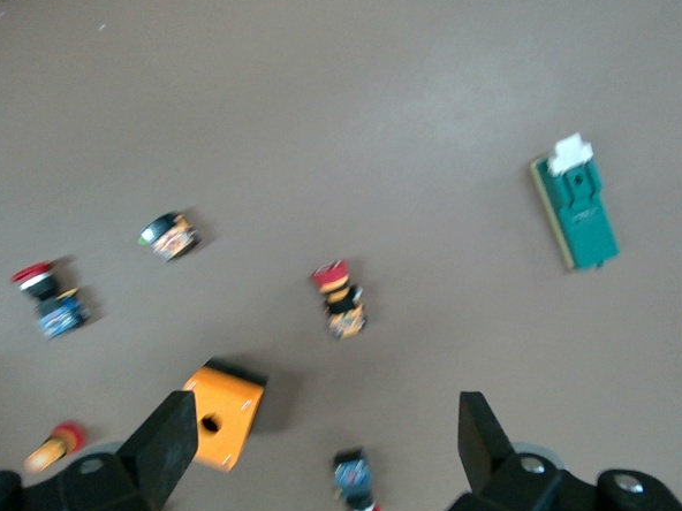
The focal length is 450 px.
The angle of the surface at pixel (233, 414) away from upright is 89°.
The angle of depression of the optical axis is 81°.
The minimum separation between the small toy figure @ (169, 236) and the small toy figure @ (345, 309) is 12.9 centimeters.
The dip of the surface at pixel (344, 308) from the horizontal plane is 2°.
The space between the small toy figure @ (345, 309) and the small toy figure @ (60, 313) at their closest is 25.9 centimeters.
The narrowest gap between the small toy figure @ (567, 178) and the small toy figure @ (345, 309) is 20.6 centimeters.
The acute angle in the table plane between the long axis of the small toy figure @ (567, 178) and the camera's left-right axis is 65°.
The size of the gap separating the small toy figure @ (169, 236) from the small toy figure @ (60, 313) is 8.7 centimeters.
